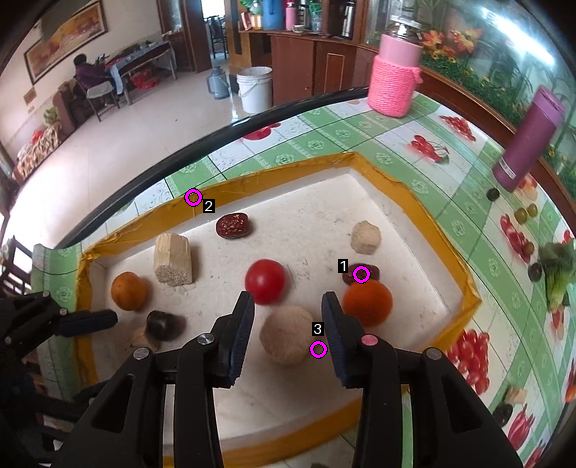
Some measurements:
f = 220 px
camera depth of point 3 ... 14.3 cm
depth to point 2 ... 16.8 cm
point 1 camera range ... 15.8 cm
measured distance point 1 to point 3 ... 6.4 cm
